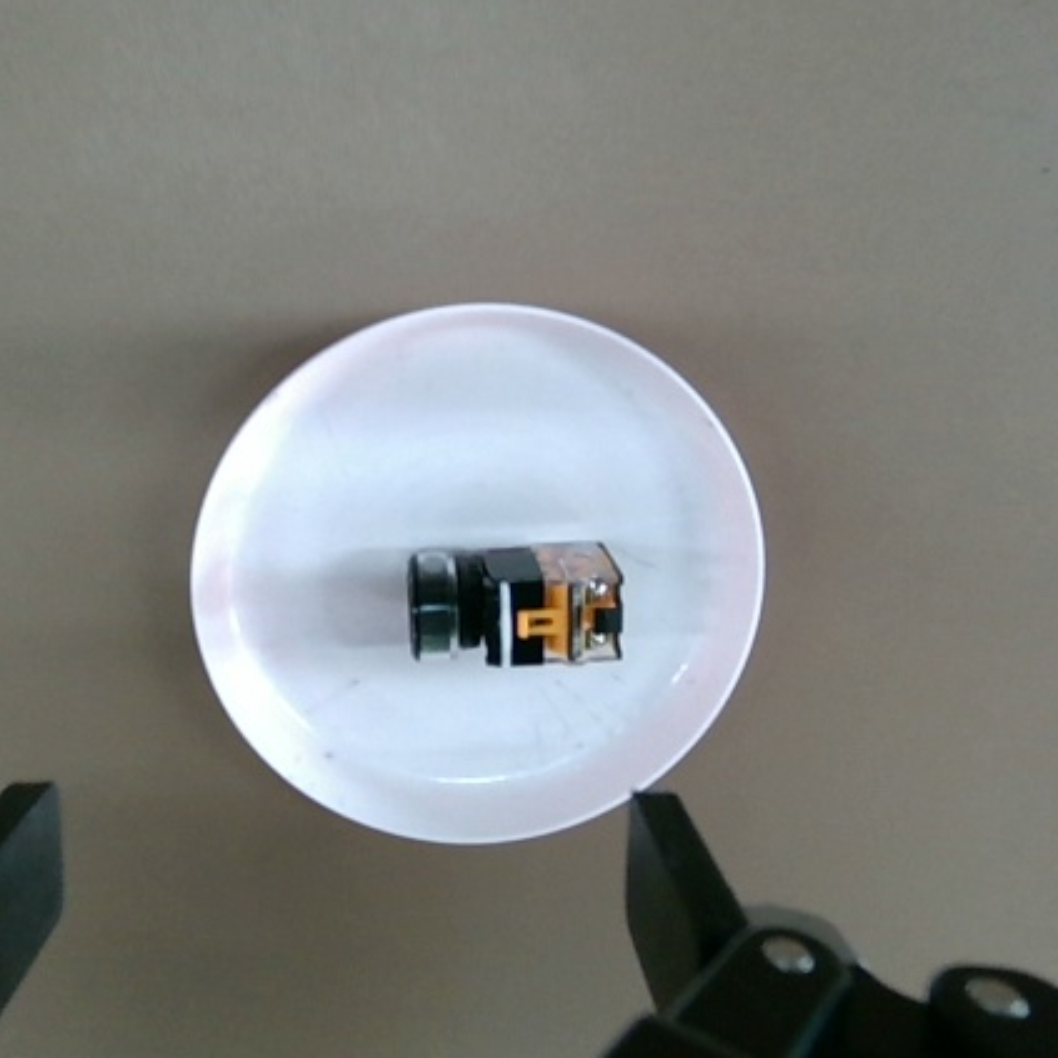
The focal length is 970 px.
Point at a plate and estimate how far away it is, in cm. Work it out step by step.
Position in the image: (336, 483)
Endpoints: (191, 575), (764, 575)
Size in the image = 764 - 191 = 573 px
Actual size ≈ 18.4 cm
Depth = focal length * actual size / size in the image = 970 * 18.4 / 573 = 31.1 cm
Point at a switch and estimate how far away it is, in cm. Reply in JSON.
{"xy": [521, 606], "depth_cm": 29.5}
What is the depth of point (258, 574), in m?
0.323
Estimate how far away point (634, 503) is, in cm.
32.4
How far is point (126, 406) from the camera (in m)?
0.311
